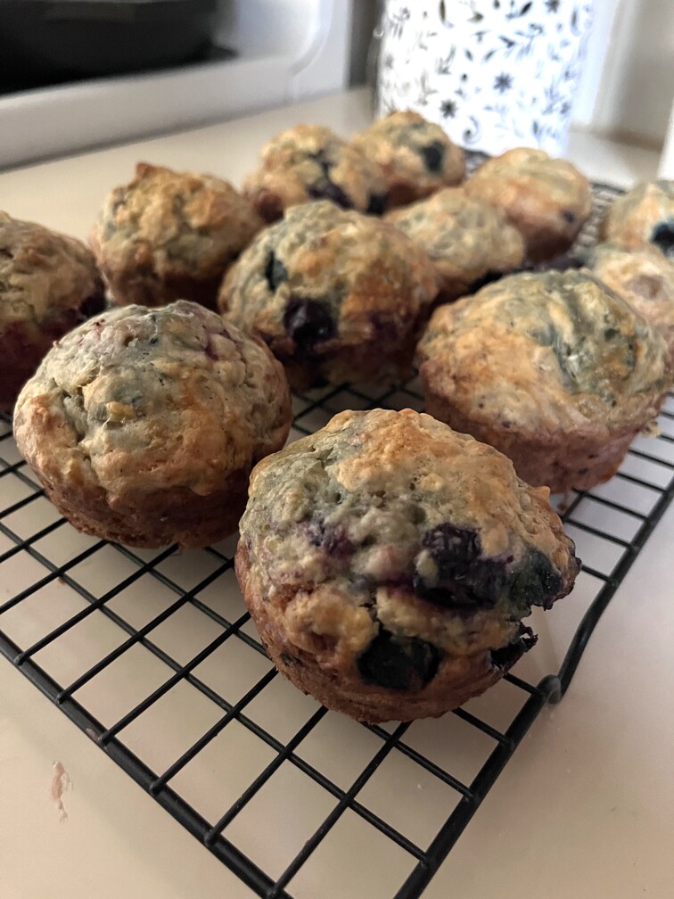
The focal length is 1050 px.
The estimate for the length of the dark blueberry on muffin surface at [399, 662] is 1.7 cm.
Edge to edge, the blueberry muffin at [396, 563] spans 7.2 cm.
